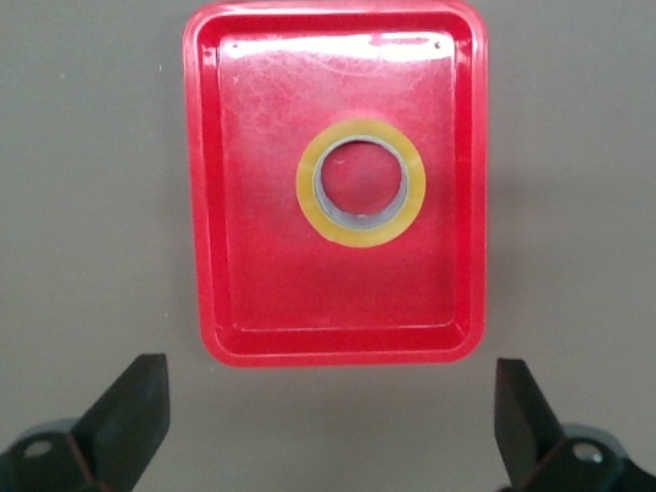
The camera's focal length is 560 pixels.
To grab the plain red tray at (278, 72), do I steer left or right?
Left, no doubt.

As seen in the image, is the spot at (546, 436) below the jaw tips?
Yes.

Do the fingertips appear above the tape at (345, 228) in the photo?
No.

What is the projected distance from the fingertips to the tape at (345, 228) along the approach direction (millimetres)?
318 millimetres more.

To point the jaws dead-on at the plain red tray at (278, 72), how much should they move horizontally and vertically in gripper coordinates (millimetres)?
It's 73 millimetres left and 107 millimetres up.

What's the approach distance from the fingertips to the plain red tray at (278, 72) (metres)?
I'd say 0.36 metres.

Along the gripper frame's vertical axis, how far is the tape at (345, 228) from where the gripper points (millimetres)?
It's 28 millimetres down.

